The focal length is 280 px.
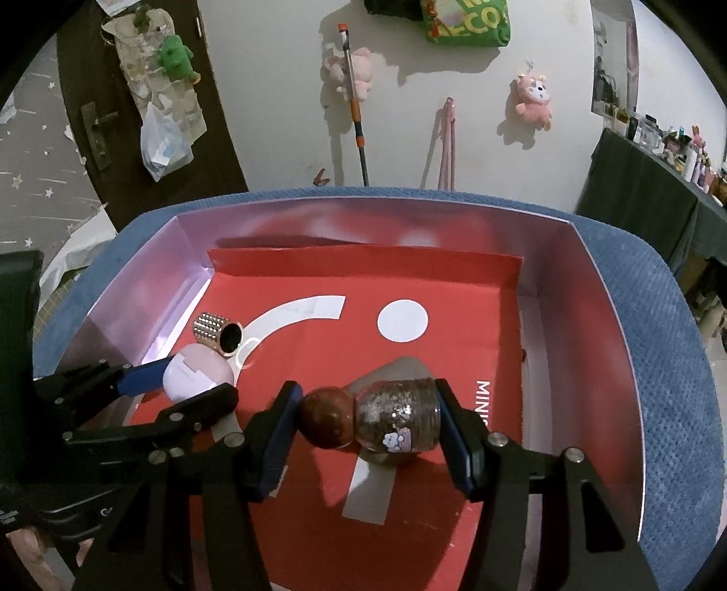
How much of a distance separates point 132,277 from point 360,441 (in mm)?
221

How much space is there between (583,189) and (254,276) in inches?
60.85

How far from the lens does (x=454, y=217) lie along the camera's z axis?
0.153 meters

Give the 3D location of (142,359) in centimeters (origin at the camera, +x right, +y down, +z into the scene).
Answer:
(-19.4, 3.8, 18.5)

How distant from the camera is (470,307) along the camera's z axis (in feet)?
0.569

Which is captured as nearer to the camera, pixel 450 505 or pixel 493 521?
pixel 493 521

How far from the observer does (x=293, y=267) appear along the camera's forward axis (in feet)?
0.691

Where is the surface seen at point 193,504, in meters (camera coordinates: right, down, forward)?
(-0.099, 0.110, 0.111)

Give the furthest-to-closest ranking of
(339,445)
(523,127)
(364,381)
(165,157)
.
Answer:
(523,127)
(165,157)
(364,381)
(339,445)

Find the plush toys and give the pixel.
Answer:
(533, 101)

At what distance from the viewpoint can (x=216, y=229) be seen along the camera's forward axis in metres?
0.209

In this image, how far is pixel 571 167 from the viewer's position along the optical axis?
0.916m

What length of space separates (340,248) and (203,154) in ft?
4.076

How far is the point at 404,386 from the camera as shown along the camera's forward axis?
0.102 meters

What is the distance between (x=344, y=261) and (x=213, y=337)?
0.105 metres

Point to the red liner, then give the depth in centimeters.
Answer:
(455, 364), 15.3 centimeters

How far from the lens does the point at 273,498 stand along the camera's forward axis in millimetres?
117

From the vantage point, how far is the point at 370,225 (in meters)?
0.175

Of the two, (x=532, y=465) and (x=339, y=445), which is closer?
(x=532, y=465)
